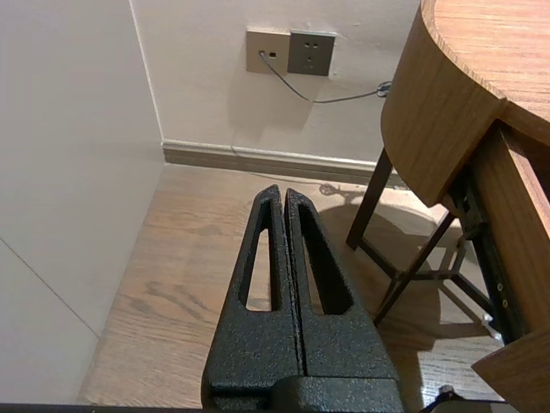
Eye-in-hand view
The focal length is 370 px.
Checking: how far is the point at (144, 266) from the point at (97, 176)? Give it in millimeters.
230

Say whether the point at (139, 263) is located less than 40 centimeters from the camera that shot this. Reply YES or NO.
NO

